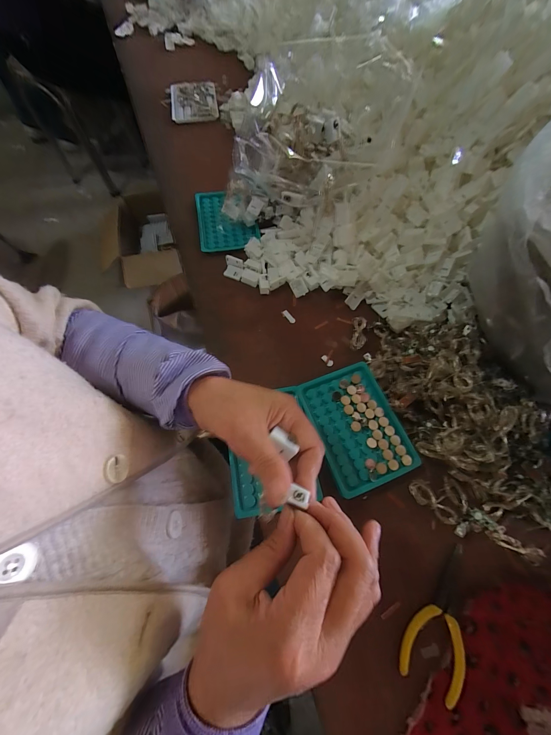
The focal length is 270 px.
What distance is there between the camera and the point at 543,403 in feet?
1.10

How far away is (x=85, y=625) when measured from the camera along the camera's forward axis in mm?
165

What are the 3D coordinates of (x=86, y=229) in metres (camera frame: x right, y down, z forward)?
(-1.079, -0.788, 1.536)

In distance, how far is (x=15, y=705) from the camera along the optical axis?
130 mm

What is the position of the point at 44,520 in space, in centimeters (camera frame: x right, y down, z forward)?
(-14.6, 9.7, 17.0)

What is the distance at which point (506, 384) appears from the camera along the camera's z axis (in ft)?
0.94

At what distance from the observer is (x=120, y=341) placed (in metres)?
0.28

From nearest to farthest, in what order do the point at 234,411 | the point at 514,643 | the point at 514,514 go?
the point at 234,411, the point at 514,643, the point at 514,514

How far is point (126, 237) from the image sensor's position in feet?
4.85

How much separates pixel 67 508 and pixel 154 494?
3.85 inches

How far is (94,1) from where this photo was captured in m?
1.06

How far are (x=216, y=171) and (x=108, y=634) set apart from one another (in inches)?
35.18

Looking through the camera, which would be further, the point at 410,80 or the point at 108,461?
the point at 410,80

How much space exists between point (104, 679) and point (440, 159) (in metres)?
0.63

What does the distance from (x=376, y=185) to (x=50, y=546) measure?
53.1 cm

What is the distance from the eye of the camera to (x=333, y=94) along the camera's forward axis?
1.515 feet

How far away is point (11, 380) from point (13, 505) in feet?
0.26

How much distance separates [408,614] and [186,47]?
1224 mm

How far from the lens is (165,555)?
0.25m

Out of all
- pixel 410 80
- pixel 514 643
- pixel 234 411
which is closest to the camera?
pixel 234 411

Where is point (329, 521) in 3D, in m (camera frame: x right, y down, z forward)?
(0.037, 0.105, 0.183)

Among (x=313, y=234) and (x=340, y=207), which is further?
(x=313, y=234)

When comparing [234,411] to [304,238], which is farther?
[304,238]
